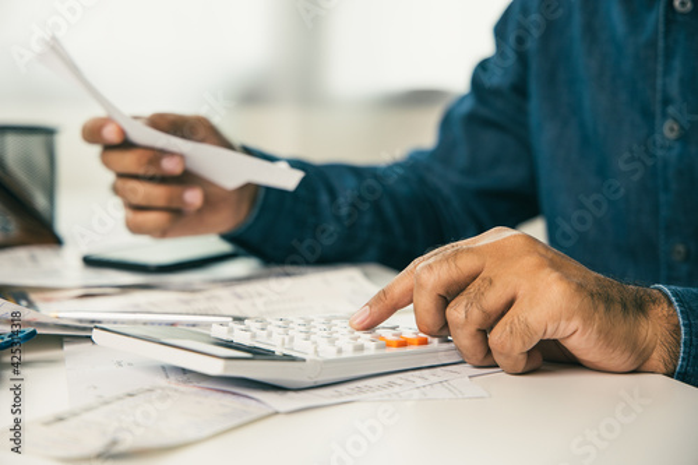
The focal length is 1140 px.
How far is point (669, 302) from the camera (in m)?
0.622
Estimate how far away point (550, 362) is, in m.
0.616
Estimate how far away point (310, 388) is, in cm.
54.5
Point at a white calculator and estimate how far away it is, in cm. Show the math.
Position in the image: (285, 349)
Edges: (92, 338), (461, 358)
Span in the image = sqrt((461 - 92)^2 + (358 - 338)^2) = 370 px
True span: about 18.0 cm
Distance from the camera = focal length * true span / span in the image = 1140 * 18.0 / 370 = 55.5 cm
